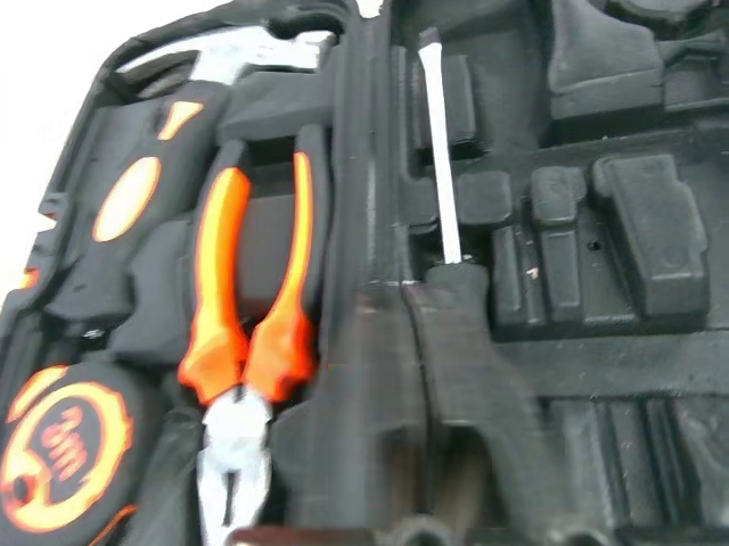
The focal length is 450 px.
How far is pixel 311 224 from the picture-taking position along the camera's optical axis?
0.147 metres

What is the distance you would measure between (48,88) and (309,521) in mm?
301

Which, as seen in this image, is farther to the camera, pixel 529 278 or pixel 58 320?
pixel 58 320

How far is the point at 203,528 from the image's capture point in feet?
0.394

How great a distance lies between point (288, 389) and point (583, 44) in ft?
0.496

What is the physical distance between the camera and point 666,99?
0.146 m

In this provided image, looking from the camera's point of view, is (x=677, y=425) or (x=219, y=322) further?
(x=219, y=322)

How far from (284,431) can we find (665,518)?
95mm

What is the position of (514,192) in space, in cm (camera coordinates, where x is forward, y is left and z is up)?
(14.9, -5.0, 2.7)

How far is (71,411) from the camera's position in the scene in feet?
0.464

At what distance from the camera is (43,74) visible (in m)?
0.275

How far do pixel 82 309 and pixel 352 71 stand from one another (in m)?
0.133

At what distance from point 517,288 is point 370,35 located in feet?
0.389

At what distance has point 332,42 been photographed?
0.195 m

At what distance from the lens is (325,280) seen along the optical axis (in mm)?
138

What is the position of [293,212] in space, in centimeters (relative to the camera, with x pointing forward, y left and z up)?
(16.1, 2.5, 2.2)

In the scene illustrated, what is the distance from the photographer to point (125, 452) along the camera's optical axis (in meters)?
0.131

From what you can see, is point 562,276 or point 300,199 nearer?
point 562,276

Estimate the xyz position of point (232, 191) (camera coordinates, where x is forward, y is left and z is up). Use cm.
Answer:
(16.7, 4.8, 3.1)

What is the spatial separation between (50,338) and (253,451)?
0.096m

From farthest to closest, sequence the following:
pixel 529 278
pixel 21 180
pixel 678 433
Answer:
pixel 21 180, pixel 529 278, pixel 678 433

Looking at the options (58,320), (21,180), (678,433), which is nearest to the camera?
(678,433)

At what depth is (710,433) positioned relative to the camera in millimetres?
104
